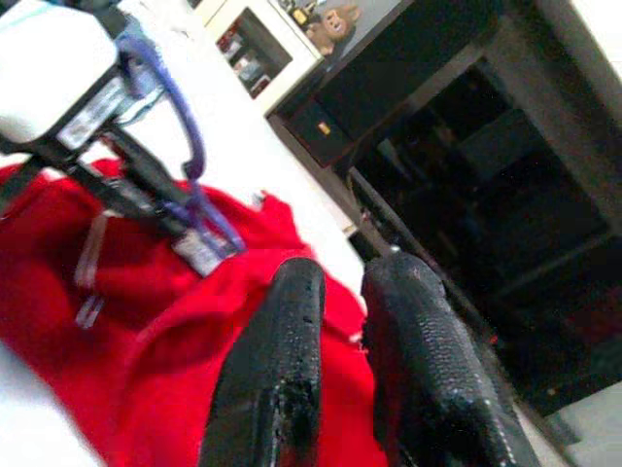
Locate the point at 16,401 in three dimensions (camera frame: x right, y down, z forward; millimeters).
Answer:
(-140, 80, 187)

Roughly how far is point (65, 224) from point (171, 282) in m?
0.072

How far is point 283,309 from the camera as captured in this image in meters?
0.070

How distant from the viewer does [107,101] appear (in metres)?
0.168

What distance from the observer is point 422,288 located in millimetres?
73

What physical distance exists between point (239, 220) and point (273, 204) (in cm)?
10.9

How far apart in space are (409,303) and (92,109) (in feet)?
0.517

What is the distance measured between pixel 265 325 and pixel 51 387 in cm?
19.1

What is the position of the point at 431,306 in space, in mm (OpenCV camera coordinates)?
(21, 13, 68)

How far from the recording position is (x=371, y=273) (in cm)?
8.5

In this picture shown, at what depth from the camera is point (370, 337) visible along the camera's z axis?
0.077 m

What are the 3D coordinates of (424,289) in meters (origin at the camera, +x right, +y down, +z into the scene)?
(0.022, 0.011, 0.073)

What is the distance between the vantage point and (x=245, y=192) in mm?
590

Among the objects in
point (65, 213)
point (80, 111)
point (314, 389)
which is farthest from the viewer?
point (65, 213)

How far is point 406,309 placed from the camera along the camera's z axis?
0.223 ft

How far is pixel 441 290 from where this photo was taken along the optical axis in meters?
0.077

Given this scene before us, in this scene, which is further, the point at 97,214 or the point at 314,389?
the point at 97,214

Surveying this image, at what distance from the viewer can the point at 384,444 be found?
64 mm

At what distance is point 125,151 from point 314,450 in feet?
0.643

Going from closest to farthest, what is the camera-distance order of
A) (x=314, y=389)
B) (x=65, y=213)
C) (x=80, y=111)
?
1. (x=314, y=389)
2. (x=80, y=111)
3. (x=65, y=213)

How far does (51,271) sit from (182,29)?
817mm

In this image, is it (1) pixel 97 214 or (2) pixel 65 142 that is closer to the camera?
(2) pixel 65 142
